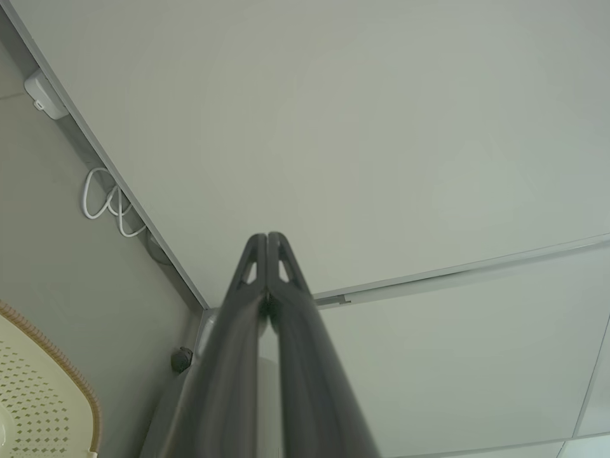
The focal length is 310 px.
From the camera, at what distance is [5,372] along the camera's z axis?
0.372 metres

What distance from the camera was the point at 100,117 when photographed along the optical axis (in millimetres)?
607

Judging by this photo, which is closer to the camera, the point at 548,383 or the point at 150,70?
the point at 150,70

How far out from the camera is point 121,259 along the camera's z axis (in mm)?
735

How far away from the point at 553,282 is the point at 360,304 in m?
0.533

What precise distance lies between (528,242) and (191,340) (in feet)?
3.234

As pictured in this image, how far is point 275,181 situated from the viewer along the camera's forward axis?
0.712 metres

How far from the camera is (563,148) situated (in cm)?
68.3

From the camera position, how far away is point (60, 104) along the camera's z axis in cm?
59.9

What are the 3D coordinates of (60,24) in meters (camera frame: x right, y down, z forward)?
(-0.450, -0.378, 0.505)

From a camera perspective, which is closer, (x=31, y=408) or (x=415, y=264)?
(x=31, y=408)

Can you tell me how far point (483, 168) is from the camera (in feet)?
2.331

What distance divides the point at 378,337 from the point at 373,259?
1.095 ft

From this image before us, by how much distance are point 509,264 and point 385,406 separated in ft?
2.600

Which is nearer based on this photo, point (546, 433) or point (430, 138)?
point (430, 138)

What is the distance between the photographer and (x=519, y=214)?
78.2 centimetres

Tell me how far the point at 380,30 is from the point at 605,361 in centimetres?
136.1

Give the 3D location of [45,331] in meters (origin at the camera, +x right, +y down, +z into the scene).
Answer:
(-0.459, 0.184, 0.506)

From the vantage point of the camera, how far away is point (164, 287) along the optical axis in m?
0.885

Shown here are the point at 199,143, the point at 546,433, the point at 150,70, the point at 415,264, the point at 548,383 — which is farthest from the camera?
the point at 546,433

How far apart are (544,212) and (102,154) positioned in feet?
3.434

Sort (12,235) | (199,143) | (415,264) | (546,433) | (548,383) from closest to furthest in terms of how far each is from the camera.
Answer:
(12,235), (199,143), (415,264), (548,383), (546,433)

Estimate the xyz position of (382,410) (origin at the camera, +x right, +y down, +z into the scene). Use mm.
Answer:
(317, 748, 1317)
